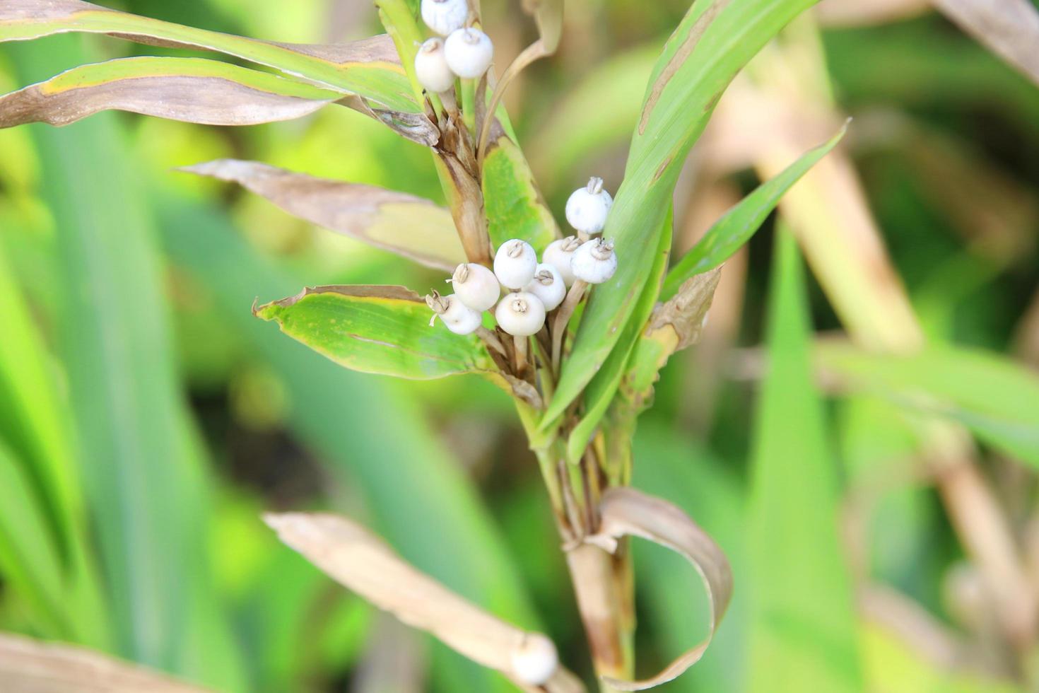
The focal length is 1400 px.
[request] Give your best guess for how wide the dried leaf sheath located at x=351, y=209 is. Measure in centimeters.
[reply] 1.0
[request] The dried leaf sheath located at x=351, y=209 is how far from the camera in centimeters?
[reply] 28.1
[request] How long is the dried leaf sheath located at x=351, y=209 from one end to the other in centimeters?
[reply] 5.8
[request] Okay, and how long is the brown stem located at x=563, y=320 in centimeters?
[reply] 1.7
[request] How broad is the green grass blade located at x=376, y=332 in centimeters?
[reply] 1.5
[request] In the real world, how long is the green grass blade located at x=376, y=332 in centimeters?
[reply] 4.3
[request] how long the cluster of white berries located at x=532, y=274 in real life
Measure in centimeters.
[reply] 3.6
